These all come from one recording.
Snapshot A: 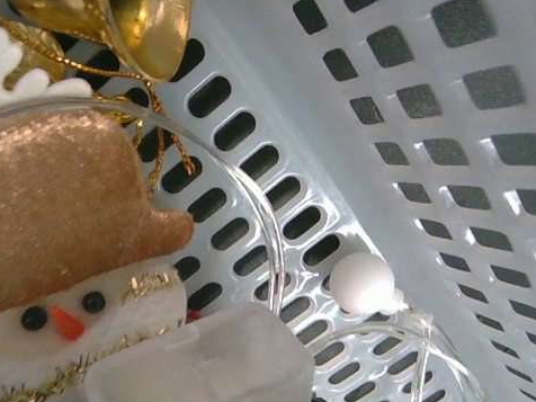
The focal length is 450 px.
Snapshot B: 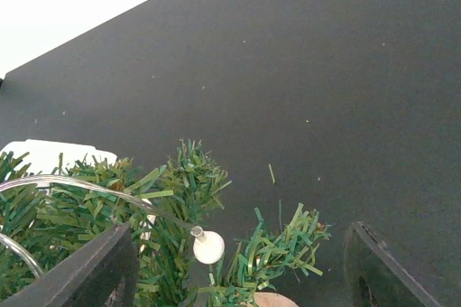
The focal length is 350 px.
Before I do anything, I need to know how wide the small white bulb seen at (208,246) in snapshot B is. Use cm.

Just about 1.5 cm.

